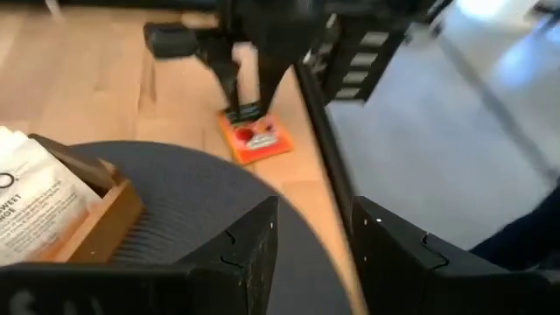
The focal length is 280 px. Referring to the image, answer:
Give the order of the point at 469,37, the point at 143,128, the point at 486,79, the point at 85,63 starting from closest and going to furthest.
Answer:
the point at 143,128 < the point at 85,63 < the point at 486,79 < the point at 469,37

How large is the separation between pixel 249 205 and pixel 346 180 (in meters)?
0.106

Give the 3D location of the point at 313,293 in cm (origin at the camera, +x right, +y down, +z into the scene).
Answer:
(2.6, 10.9, 23.1)

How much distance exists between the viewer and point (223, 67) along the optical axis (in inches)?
9.92

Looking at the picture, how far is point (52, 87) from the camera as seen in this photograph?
0.979ft

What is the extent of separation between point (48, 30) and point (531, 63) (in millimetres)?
3001

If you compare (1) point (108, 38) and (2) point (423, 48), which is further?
(2) point (423, 48)

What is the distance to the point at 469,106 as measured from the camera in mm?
1758

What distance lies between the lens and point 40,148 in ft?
0.610

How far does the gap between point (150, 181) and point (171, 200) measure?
28 mm

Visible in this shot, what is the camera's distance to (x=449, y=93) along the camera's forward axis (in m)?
1.797

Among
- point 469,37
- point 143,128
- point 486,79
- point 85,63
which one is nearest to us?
point 143,128

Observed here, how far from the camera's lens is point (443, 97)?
5.779 feet

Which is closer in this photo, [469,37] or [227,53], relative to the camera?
[227,53]

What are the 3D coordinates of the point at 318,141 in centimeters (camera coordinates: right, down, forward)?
(4.1, -2.2, 32.5)

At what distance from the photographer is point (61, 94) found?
11.64 inches

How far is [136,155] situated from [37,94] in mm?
133

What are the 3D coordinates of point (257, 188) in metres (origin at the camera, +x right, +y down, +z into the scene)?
(-0.024, 0.027, 0.274)

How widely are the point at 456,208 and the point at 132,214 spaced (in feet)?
4.700

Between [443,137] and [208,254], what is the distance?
5.750 feet

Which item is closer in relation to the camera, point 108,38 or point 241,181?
point 241,181

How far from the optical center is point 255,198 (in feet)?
0.879

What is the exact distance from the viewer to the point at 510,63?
216.1 centimetres
